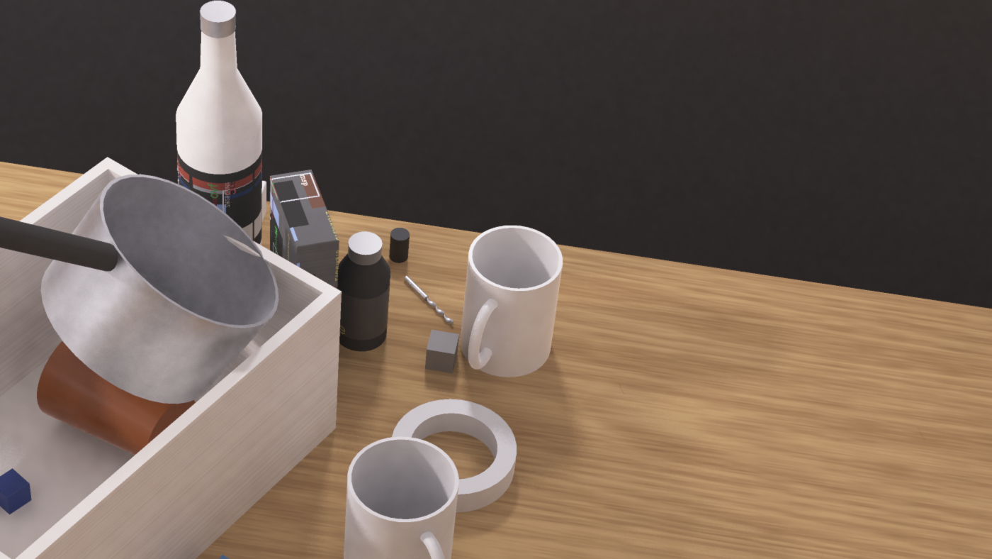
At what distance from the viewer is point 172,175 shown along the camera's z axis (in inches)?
95.14

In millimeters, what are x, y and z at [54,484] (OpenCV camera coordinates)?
(-375, 174, 1806)

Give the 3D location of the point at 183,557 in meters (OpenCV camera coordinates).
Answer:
(-0.256, 0.229, 1.747)

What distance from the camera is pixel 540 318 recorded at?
1.902 meters

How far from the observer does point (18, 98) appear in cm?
236.6

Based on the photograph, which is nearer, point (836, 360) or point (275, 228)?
point (275, 228)

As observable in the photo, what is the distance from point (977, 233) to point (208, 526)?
0.981m

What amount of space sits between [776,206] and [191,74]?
0.654m

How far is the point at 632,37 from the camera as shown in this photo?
220.0cm

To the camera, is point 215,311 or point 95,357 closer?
point 95,357

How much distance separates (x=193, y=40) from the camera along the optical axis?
89.67 inches

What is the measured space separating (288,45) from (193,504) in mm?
698

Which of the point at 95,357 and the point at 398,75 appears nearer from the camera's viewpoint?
the point at 95,357

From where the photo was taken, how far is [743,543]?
182.5cm

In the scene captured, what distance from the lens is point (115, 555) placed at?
5.394 feet

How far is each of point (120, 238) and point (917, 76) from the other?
865 mm

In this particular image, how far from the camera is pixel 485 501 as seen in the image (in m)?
1.826
